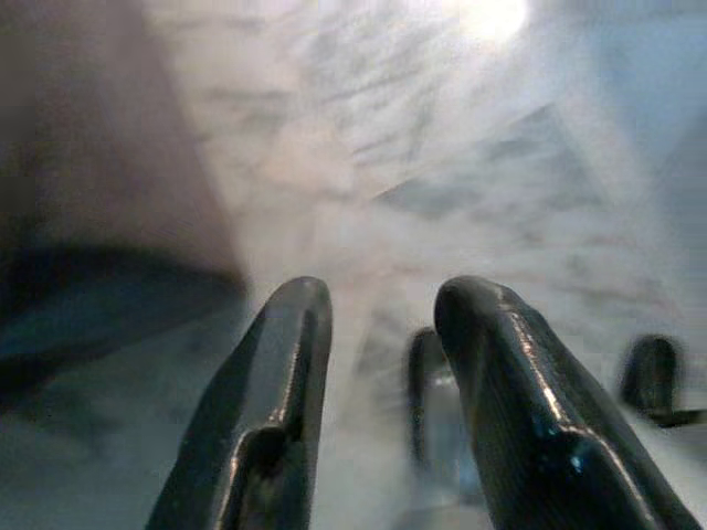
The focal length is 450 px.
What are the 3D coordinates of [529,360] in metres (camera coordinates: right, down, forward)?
(0.026, 0.014, 0.067)

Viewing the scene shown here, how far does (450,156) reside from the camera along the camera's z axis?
659mm

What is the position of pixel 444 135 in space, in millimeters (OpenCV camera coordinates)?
(129, -189, 662)

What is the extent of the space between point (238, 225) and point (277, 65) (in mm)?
265

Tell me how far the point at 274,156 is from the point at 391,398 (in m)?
0.400

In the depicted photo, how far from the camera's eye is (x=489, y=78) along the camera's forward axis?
66.3 cm

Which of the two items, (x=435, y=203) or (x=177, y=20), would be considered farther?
(x=177, y=20)

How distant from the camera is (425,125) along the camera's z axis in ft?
2.186

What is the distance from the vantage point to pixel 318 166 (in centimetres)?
67.9

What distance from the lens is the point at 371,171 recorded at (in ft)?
2.192

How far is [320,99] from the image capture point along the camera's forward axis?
0.690 metres

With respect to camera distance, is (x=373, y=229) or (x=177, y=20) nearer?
(x=373, y=229)

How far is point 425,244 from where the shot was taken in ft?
2.136

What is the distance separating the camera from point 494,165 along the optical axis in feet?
2.136

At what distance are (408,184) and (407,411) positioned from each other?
325 mm

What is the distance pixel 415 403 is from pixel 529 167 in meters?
0.374

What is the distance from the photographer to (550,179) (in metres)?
0.642

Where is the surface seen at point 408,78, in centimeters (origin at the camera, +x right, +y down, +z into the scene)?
(7.7, -27.8, 67.5)

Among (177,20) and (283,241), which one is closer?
(283,241)

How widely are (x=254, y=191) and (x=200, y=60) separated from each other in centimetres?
27.7

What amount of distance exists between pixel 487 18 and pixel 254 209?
1.486ft
